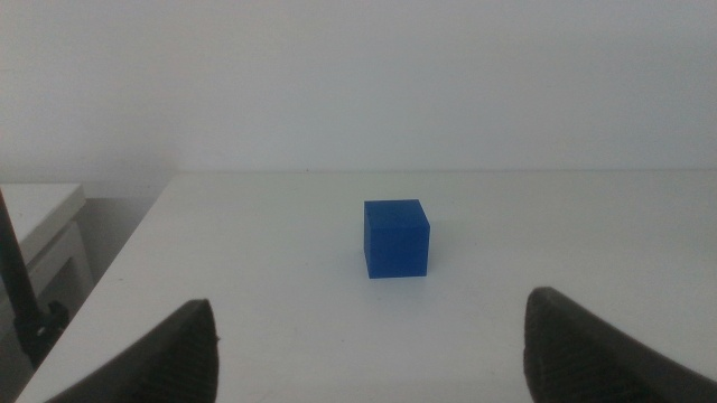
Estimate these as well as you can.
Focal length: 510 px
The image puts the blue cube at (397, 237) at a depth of 41.6 cm.
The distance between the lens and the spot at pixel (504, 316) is 39.2 cm.
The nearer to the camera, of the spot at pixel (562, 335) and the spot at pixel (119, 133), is the spot at pixel (562, 335).
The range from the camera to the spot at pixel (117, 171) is 65.1 cm.
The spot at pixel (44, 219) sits 54.6 cm from the camera.
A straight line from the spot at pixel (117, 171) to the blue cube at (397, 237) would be 42.1 cm long.
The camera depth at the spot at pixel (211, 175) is 65.1 cm.
